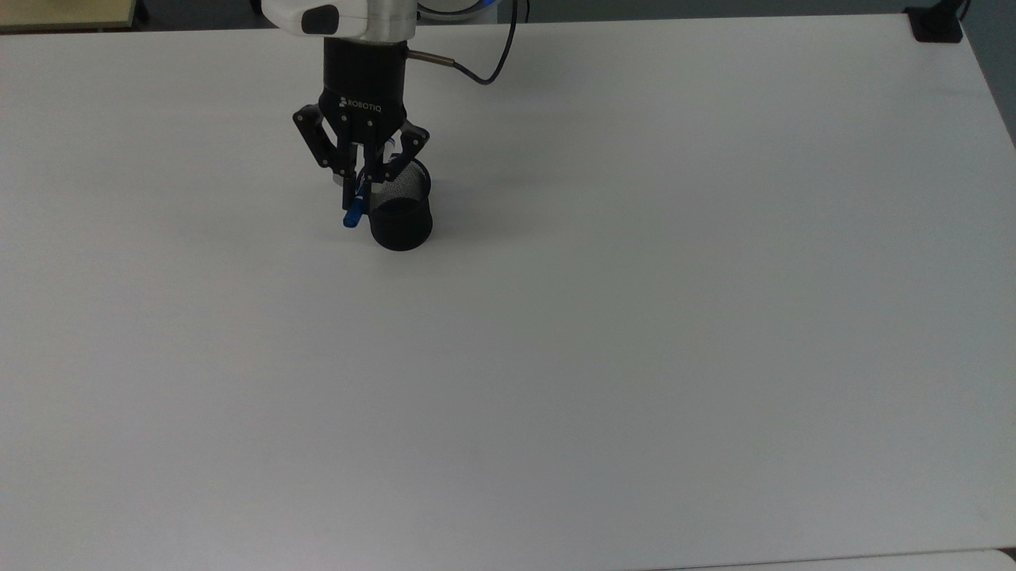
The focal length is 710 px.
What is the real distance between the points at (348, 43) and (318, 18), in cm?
6.4
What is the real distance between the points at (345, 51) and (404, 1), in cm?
6.7
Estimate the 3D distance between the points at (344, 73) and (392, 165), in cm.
10.1
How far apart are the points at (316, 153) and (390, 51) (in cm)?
13.4
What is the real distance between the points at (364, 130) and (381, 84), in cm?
5.3
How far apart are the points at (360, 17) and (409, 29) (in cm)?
5.0
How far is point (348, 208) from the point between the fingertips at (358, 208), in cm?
1.2
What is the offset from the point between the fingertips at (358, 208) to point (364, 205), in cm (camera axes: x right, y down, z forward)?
1.0, -0.2, -1.5
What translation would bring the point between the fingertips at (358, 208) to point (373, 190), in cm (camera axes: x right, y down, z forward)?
2.0, -1.5, -2.1
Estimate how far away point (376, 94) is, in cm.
63.9
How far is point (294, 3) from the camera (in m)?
0.568
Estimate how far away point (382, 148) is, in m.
0.707
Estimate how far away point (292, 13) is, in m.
0.564
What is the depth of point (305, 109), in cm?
68.4
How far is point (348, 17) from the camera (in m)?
0.588
